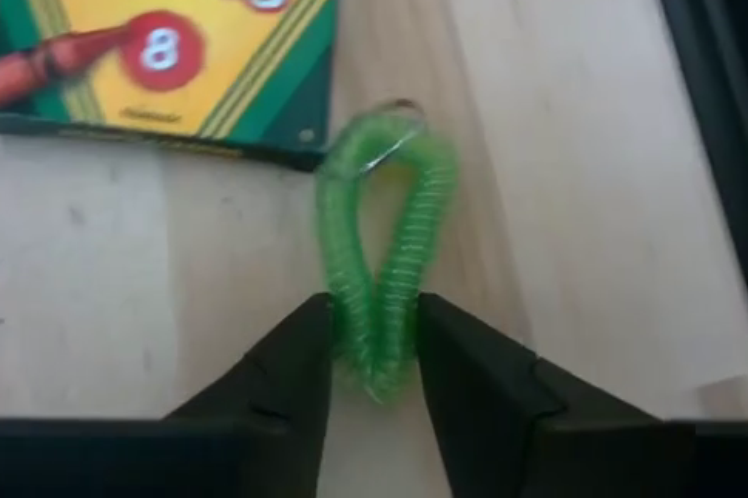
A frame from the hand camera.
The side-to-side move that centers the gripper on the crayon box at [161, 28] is 44 millimetres left.
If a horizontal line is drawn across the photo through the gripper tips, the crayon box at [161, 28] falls above it.
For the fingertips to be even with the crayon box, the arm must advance 11 millimetres.
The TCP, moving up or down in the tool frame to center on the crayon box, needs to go 58 millimetres up.
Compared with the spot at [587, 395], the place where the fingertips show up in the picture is higher.
